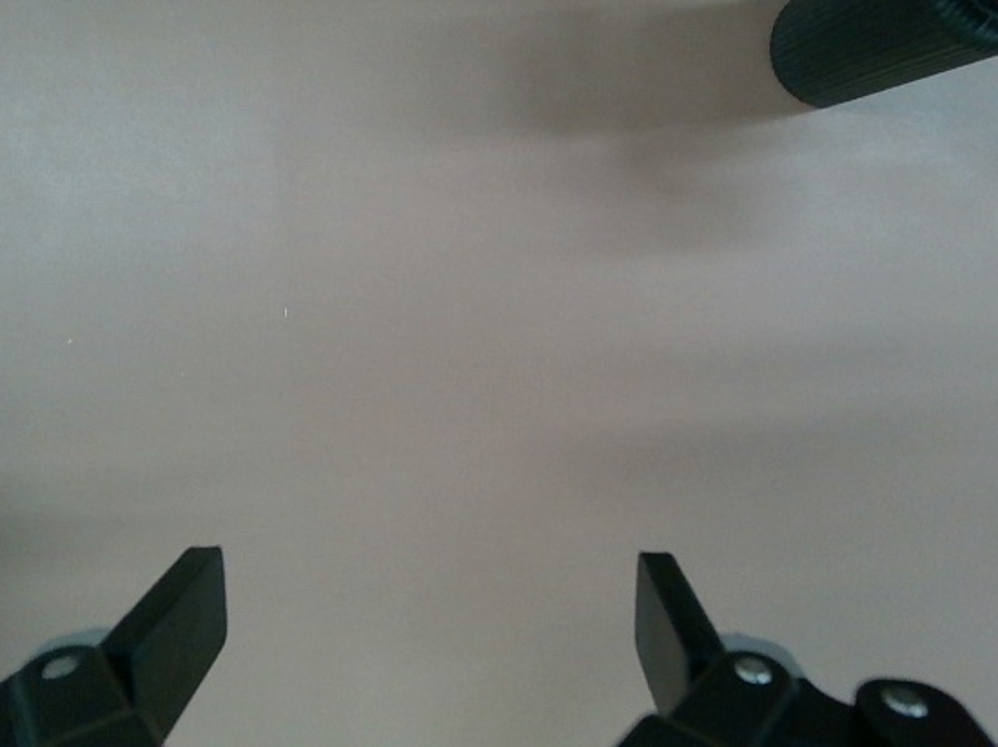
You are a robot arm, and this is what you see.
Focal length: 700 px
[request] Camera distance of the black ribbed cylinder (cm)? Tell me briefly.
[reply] The black ribbed cylinder sits 41.6 cm from the camera.
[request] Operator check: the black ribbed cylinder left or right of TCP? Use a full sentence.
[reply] In the photo, the black ribbed cylinder is found to the right of the gripper.
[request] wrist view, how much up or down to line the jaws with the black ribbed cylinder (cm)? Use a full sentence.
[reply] In the gripper's frame, the black ribbed cylinder sits relative to its pointing line, up or down, at 20.9 cm up.
